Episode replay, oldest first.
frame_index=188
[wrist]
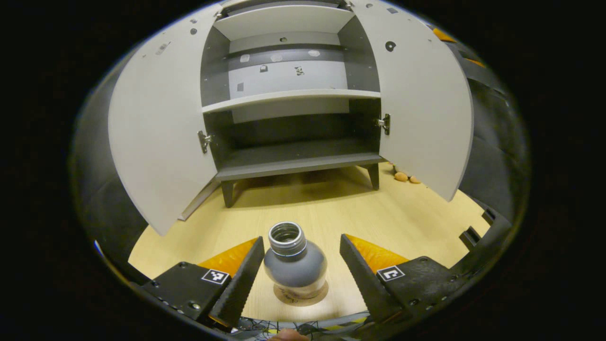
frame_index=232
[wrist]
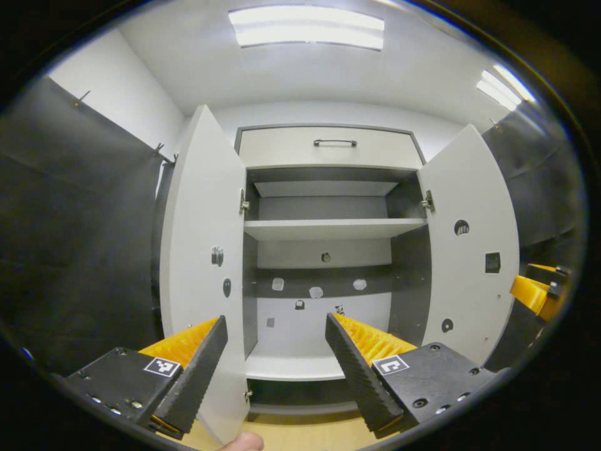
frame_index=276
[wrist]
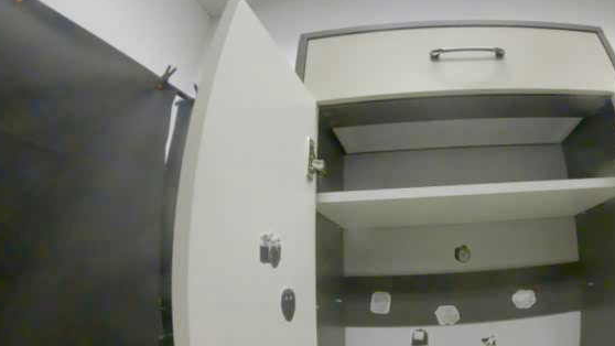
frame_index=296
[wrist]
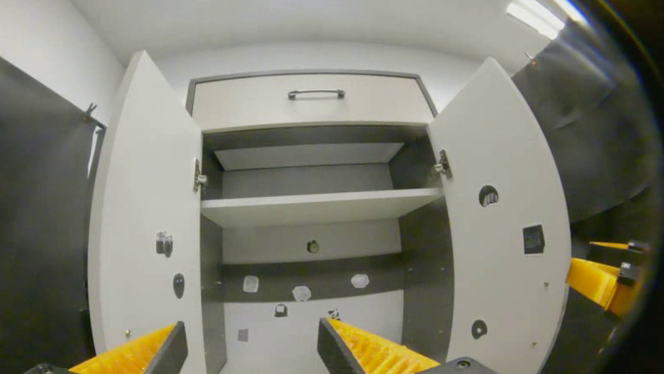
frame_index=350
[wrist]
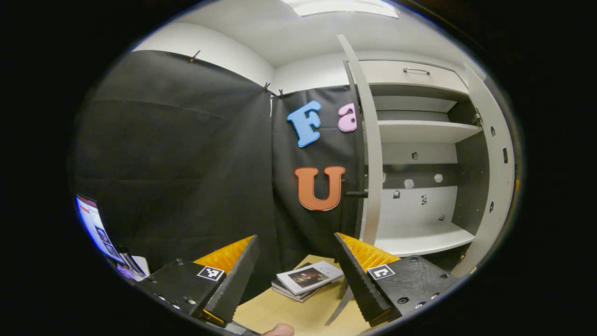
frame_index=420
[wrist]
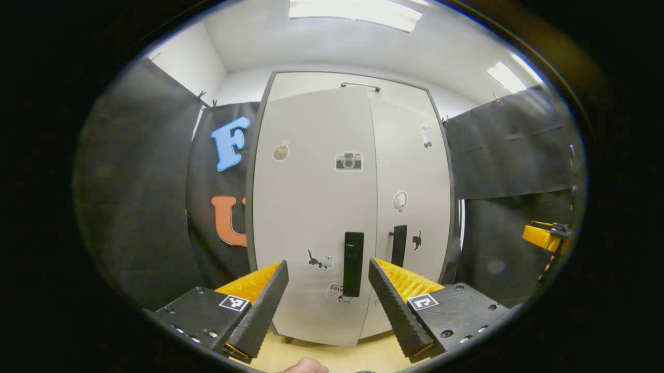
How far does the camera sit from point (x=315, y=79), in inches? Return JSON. {"answer_in": 16.0}
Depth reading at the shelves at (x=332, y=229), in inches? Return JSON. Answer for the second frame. {"answer_in": 20.1}
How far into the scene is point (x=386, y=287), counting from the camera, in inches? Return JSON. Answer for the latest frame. {"answer_in": 3.7}
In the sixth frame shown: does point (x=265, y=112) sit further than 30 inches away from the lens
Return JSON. {"answer": false}
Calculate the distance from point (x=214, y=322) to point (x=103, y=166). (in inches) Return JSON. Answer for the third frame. {"answer_in": 31.9}
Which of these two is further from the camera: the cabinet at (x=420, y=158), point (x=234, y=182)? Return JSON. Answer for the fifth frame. {"answer": "point (x=234, y=182)"}
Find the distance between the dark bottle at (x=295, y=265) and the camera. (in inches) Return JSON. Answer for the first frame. {"answer_in": 4.2}
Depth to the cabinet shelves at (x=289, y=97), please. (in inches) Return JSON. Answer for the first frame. {"answer_in": 11.6}
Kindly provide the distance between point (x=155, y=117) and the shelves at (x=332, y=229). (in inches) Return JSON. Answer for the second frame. {"answer_in": 71.2}
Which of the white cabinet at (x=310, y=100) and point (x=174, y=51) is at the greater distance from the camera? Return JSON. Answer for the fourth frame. {"answer": "point (x=174, y=51)"}
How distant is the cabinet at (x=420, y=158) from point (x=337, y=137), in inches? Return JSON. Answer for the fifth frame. {"answer_in": 20.5}
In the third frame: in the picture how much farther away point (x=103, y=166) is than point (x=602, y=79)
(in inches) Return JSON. {"answer_in": 17.9}
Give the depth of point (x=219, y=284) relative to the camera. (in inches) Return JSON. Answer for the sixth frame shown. {"answer_in": 28.5}
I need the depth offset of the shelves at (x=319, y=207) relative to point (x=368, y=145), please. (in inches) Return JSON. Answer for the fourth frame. {"answer_in": -4.8}
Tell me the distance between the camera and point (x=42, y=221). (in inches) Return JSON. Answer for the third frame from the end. {"answer_in": 17.5}
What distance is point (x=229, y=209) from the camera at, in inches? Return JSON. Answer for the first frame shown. {"answer_in": 15.8}
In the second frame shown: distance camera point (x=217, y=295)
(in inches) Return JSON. {"answer_in": 10.4}
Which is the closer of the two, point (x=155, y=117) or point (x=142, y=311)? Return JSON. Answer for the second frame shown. {"answer": "point (x=142, y=311)"}
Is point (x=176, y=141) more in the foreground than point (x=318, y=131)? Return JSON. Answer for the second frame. {"answer": false}
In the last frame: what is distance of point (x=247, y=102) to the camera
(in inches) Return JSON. {"answer_in": 32.1}
